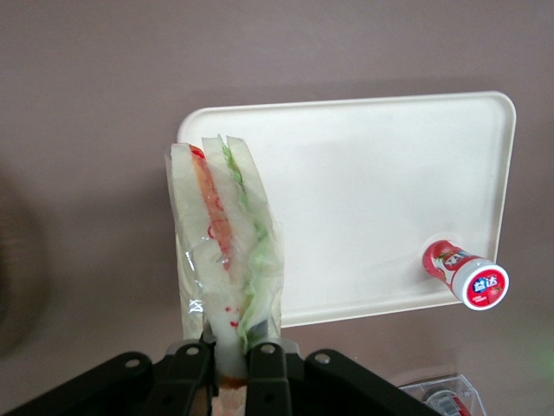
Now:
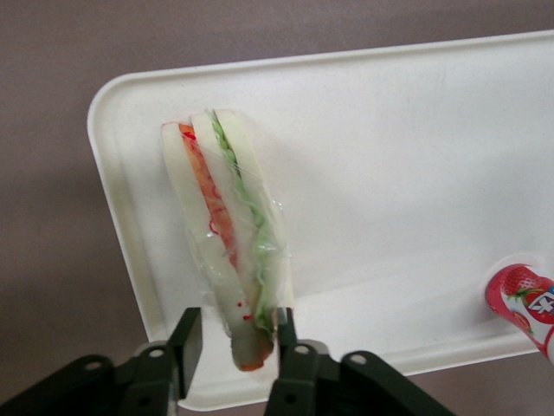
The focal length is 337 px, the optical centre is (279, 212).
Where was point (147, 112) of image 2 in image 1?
[213, 130]
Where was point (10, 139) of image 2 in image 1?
[129, 143]
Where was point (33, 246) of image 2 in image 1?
[130, 211]
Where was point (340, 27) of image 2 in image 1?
[329, 86]
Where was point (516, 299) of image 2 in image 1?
[439, 260]
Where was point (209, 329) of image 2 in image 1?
hidden
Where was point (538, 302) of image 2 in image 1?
[450, 260]
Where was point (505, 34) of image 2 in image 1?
[426, 94]
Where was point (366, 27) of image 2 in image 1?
[345, 87]
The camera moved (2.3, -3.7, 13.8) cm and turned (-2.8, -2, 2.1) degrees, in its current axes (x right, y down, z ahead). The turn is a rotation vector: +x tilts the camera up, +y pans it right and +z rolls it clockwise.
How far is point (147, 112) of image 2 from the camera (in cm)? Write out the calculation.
Same point in image 1: (213, 130)
Lens distortion: small
With the camera's turn undone = (213, 130) rotated by (2.8, 2, -2.1) degrees = (221, 115)
Disparity in x = 221 - 147 = 74 px
Pixels from centre = 221 - 279 = -58 px
Depth = (focal length × move right - pixels from centre × move ahead) / disparity = (337 × 2.3 - (-58) × 13.8) / 74 = (775.1 - (-800.4)) / 74 = 1575.5 / 74 = 21.3 cm
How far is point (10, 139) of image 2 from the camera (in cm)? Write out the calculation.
Same point in image 1: (129, 143)
Lens distortion: small
With the camera's turn undone = (129, 143) rotated by (2.8, 2, -2.1) degrees = (139, 132)
Disparity in x = 139 - 10 = 129 px
Pixels from centre = 139 - 279 = -140 px
Depth = (focal length × move right - pixels from centre × move ahead) / disparity = (337 × 2.3 - (-140) × 13.8) / 129 = (775.1 - (-1932)) / 129 = 2707.1 / 129 = 21.0 cm
